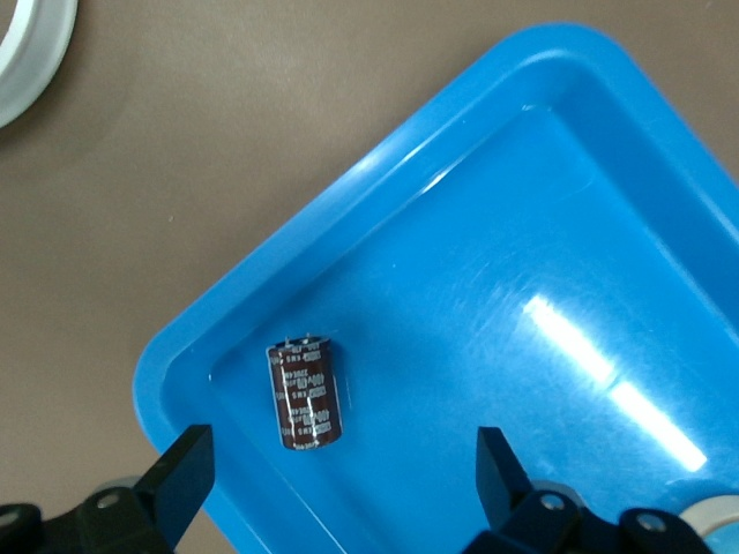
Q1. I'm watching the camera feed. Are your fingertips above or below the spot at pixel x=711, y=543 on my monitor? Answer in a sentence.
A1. In the image, the fingertips are above the spot at pixel x=711, y=543.

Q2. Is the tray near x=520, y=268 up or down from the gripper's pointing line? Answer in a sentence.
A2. In the tool frame, pointing straight at the tray near x=520, y=268 requires the gripper to move up.

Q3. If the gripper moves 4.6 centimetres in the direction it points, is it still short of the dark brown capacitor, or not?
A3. nope

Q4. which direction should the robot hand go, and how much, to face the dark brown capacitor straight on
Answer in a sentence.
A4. Getting the TCP in line with the dark brown capacitor takes 2.0 centimetres left and 1.5 centimetres up.

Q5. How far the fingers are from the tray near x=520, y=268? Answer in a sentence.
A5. Distance from the claw tips to the tray is estimated at 11.6 centimetres.

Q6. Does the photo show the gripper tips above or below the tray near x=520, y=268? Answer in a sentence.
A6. In the photo, the gripper tips are below the tray near x=520, y=268.

